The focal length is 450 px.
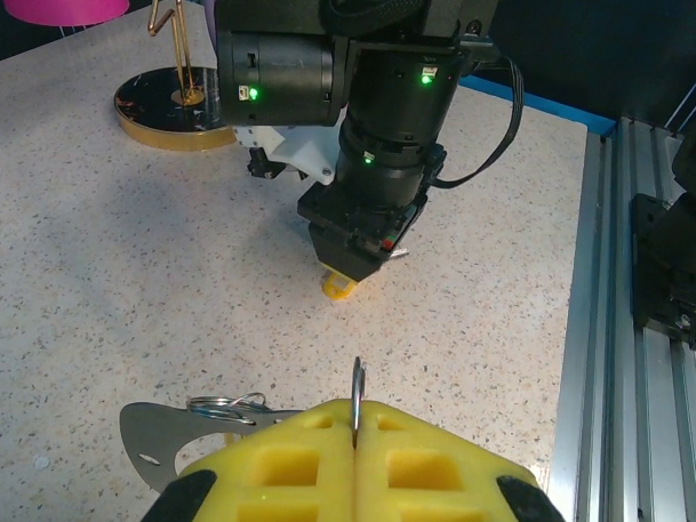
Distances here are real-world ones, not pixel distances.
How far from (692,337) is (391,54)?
1.140 feet

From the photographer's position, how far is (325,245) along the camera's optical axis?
0.316 meters

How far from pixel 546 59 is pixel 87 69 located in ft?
2.062

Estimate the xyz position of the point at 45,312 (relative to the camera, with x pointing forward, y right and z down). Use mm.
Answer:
(319, -219, 37)

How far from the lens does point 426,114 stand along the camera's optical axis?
0.231m

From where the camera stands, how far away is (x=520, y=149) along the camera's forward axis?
551mm

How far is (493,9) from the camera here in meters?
0.188

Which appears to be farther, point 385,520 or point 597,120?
point 597,120

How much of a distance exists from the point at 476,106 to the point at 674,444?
0.464 meters

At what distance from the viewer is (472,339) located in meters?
0.347

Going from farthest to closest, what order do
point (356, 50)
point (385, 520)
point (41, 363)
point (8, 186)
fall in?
point (8, 186), point (41, 363), point (356, 50), point (385, 520)

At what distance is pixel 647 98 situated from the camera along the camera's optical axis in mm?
622

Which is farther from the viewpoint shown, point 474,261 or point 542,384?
point 474,261

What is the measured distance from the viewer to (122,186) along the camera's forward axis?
419mm

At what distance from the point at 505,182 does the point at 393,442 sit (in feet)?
1.554

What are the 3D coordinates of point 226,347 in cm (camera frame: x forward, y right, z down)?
(31.7, -8.6, 6.2)

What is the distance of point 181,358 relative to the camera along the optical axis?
0.308m
